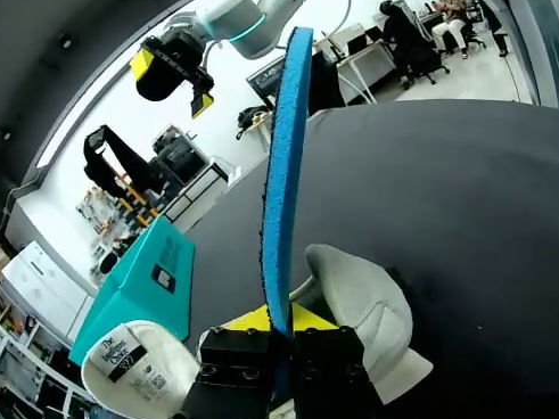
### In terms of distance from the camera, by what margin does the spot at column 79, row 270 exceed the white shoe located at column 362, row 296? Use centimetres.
225.3

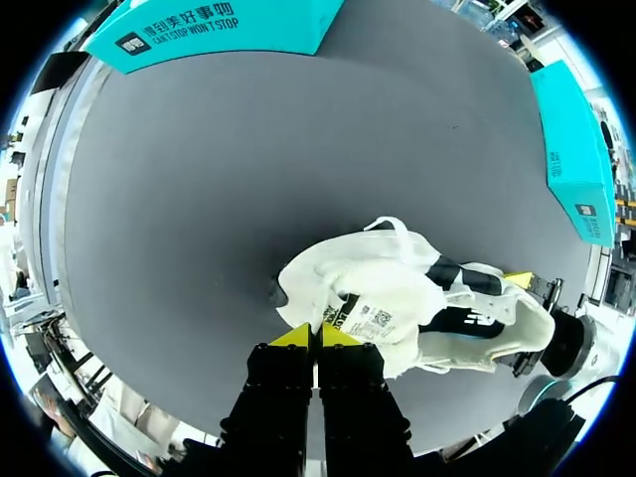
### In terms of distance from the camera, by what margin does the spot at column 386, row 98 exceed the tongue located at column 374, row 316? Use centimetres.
5.3

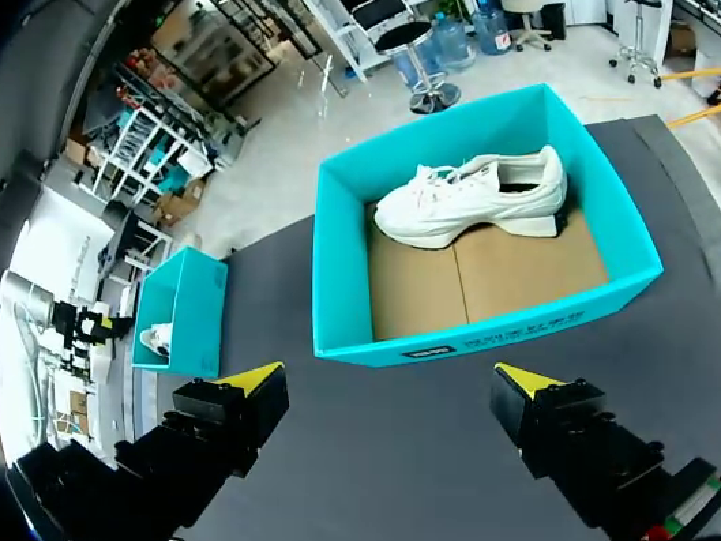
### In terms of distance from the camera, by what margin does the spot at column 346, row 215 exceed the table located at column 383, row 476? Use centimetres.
11.1

